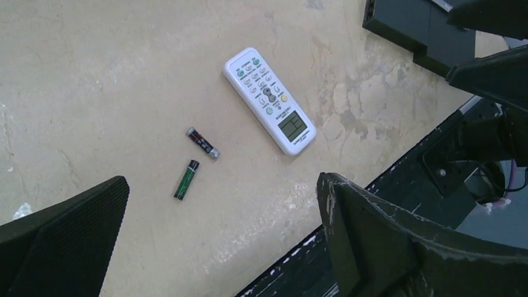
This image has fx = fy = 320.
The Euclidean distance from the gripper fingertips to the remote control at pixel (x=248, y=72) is 23.1 cm.
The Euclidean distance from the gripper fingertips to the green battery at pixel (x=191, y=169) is 19.0 cm.
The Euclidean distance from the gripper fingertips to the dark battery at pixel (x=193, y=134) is 19.9 cm.
